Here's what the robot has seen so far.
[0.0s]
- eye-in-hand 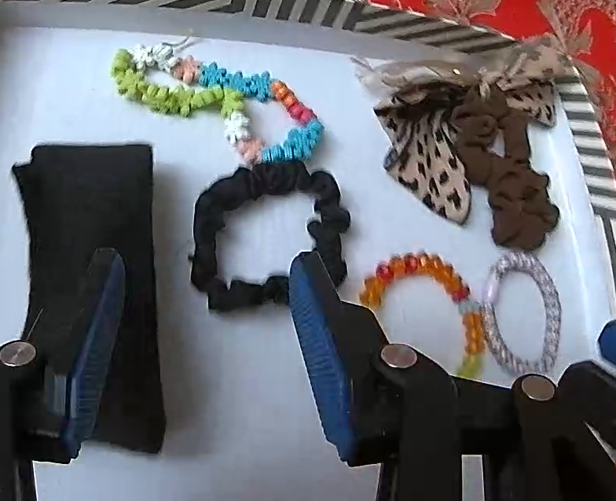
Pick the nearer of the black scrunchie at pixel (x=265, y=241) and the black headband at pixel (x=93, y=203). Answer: Looks like the black headband.
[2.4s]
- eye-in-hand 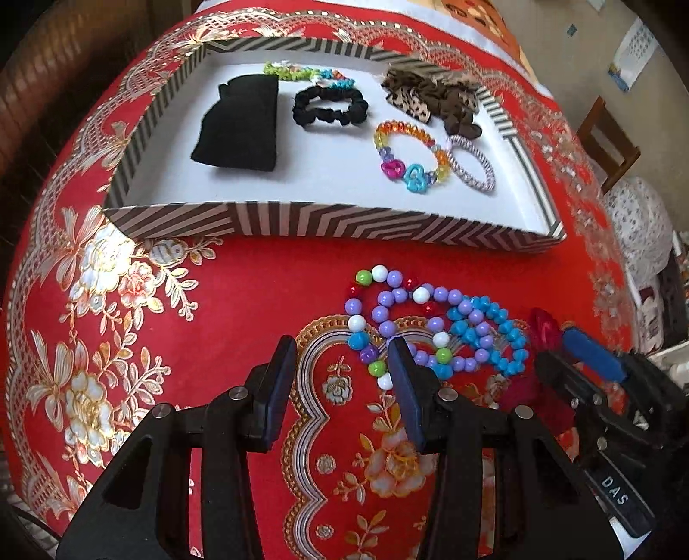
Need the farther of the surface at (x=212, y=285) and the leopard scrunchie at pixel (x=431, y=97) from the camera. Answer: That's the leopard scrunchie at pixel (x=431, y=97).
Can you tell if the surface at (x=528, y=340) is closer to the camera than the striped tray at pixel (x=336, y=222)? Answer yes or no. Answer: no
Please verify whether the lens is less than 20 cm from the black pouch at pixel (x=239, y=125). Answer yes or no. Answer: yes
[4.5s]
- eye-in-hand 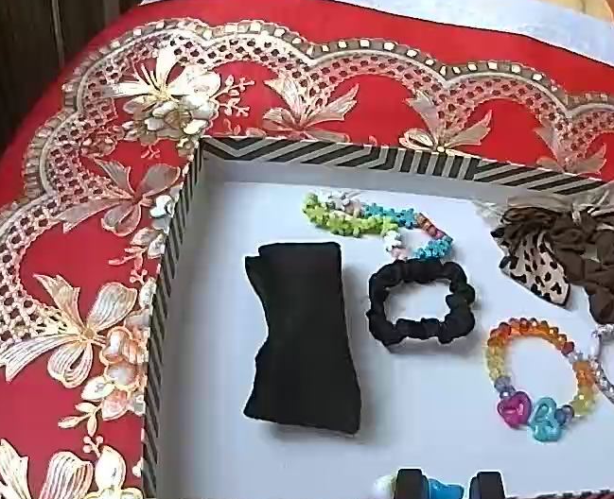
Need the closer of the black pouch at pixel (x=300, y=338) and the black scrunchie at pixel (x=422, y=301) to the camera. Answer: The black pouch is closer.
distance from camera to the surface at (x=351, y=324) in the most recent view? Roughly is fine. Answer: Its depth is about 31 cm.
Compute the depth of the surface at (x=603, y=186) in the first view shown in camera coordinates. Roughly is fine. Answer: 23 cm or so.
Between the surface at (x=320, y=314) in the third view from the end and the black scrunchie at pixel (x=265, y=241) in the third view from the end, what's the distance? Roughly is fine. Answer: It comes to 10 cm.
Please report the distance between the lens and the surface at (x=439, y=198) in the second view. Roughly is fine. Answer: About 18 cm from the camera.
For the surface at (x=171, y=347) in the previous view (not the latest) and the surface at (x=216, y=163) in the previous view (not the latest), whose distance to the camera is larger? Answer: The surface at (x=216, y=163) in the previous view (not the latest), I'd say.
